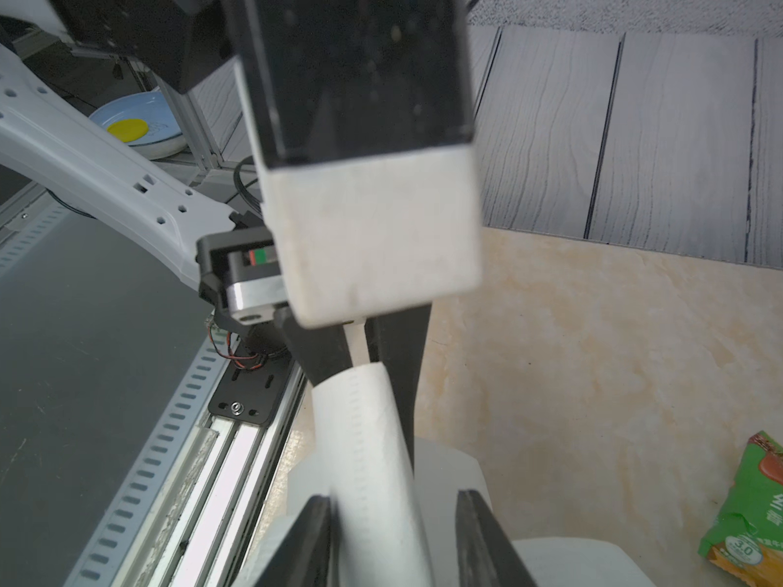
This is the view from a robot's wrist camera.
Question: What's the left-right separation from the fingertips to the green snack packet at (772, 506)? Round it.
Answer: Around 32 cm to the right.

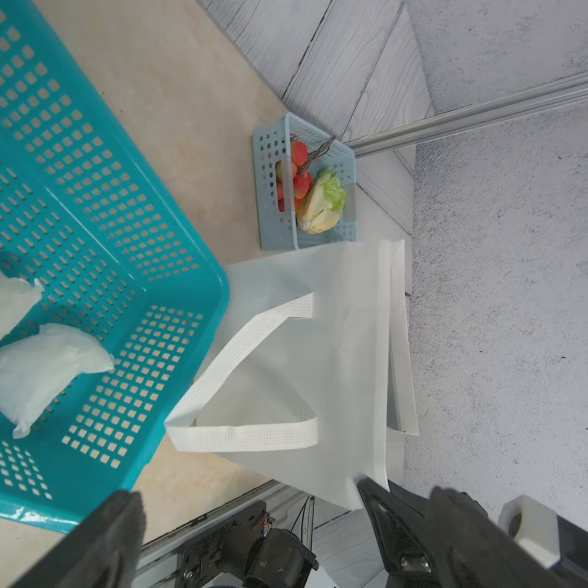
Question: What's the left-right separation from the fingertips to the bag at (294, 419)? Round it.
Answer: Around 2 cm to the right.

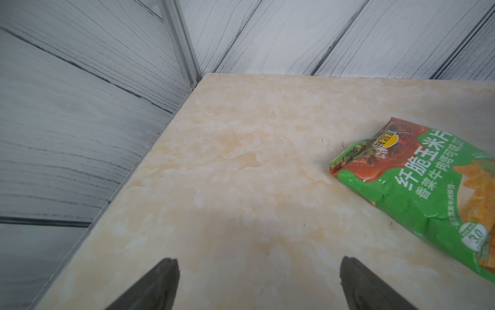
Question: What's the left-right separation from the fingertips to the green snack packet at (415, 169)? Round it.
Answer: Around 15 cm to the right.

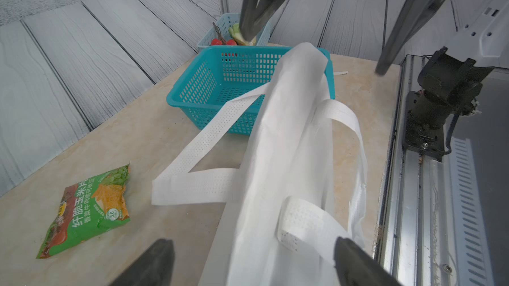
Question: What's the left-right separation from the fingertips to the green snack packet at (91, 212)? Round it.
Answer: Around 27 cm to the left.

